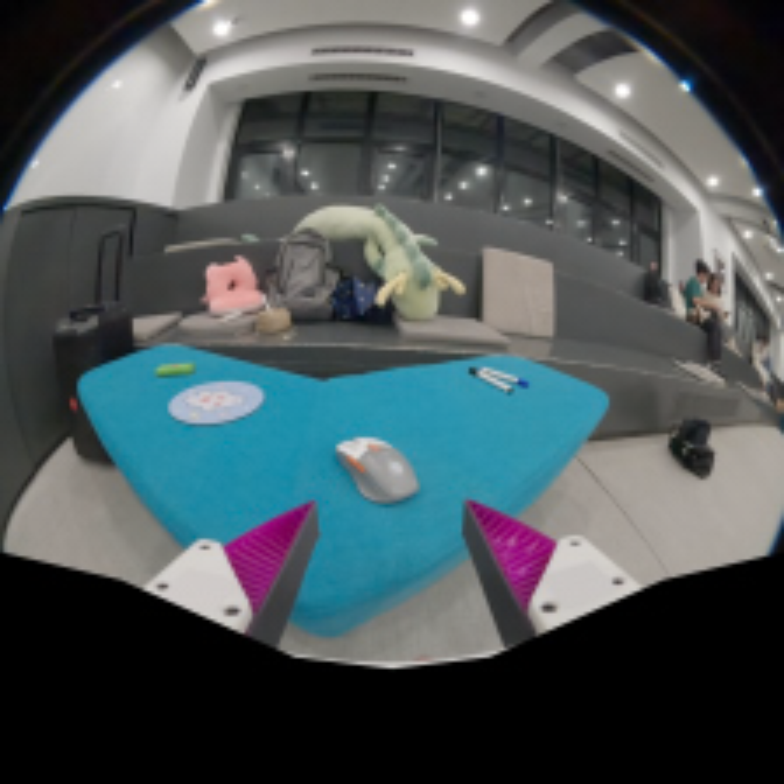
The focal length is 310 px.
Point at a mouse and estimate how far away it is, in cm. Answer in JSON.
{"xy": [376, 467], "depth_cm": 34.0}
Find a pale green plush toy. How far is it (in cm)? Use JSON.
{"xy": [372, 257], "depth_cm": 139.0}
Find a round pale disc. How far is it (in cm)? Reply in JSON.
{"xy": [215, 404], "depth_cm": 51.0}
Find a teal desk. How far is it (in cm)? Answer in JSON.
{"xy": [211, 474], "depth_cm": 33.3}
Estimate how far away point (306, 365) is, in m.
1.012
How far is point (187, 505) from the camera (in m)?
0.274
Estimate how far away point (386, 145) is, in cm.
232.5
